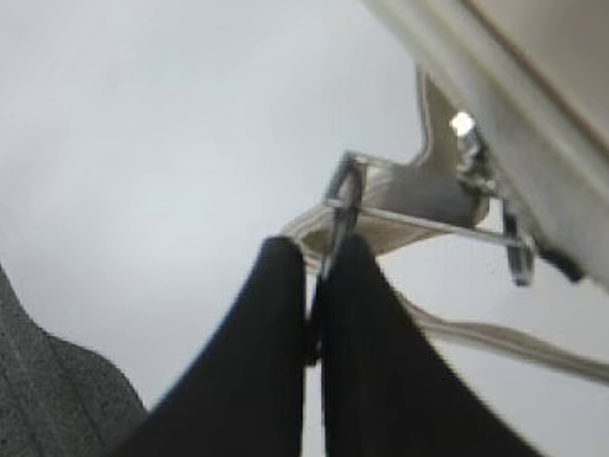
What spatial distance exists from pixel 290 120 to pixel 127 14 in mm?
81

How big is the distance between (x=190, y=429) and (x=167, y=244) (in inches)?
6.93

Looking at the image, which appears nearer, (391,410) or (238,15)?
(391,410)

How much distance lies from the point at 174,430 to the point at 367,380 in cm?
2.0

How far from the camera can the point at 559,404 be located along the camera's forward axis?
7.31 inches

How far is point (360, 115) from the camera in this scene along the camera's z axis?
0.222 meters

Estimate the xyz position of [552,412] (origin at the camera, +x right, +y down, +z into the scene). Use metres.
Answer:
(0.054, 0.040, 0.186)

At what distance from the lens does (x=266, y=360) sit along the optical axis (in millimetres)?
88

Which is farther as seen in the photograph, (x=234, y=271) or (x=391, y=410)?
(x=234, y=271)

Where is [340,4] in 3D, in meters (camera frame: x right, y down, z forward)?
(0.010, -0.064, 0.231)

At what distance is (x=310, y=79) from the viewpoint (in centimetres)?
23.2

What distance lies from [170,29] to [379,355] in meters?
0.197

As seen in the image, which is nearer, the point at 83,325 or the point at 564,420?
the point at 564,420

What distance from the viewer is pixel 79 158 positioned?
0.902 feet

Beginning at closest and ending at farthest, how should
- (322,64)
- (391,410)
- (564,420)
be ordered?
(391,410) < (564,420) < (322,64)

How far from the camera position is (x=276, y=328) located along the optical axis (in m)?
0.094

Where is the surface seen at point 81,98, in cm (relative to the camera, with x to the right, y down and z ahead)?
(-7.5, -4.4, 27.9)

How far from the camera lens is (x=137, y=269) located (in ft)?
0.834

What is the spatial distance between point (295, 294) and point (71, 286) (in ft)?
0.596

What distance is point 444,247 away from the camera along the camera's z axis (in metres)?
0.209

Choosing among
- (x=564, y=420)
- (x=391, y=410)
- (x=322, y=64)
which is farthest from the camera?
(x=322, y=64)

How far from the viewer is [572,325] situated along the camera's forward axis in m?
0.190

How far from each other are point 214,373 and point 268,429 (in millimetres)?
12
